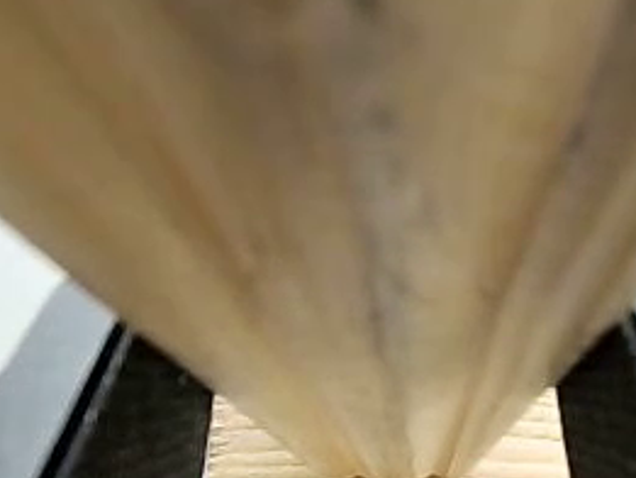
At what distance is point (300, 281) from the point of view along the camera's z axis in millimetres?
66

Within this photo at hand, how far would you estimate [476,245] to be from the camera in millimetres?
61

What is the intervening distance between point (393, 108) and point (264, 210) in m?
0.014

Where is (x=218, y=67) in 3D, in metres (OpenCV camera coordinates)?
(-0.007, -0.011, 0.050)

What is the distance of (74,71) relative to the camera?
5.1 centimetres

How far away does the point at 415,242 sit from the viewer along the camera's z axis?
61 millimetres

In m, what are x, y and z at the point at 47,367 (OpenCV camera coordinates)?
(-0.024, 0.012, 0.072)

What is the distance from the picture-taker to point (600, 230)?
60 mm

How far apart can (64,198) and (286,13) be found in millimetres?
23

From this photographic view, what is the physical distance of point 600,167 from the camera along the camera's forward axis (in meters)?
0.055

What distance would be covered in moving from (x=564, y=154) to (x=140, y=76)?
0.031m

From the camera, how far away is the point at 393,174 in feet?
0.180

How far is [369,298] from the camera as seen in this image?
2.66 inches

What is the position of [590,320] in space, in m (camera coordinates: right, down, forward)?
(0.027, 0.008, 0.071)

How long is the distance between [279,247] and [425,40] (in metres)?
0.023

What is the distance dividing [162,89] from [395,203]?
0.063 ft

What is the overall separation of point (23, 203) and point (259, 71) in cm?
2.2

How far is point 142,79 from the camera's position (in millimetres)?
51
